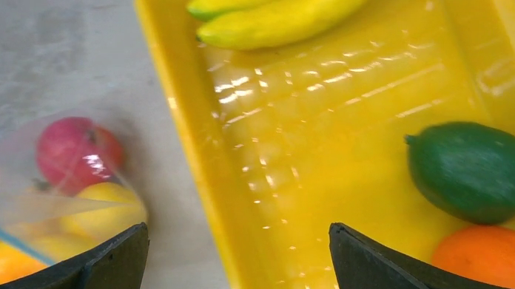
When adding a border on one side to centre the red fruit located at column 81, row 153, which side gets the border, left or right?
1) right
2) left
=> 2
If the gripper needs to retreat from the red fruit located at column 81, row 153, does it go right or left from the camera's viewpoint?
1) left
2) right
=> 2
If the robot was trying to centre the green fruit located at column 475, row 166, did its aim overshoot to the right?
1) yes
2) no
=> 2
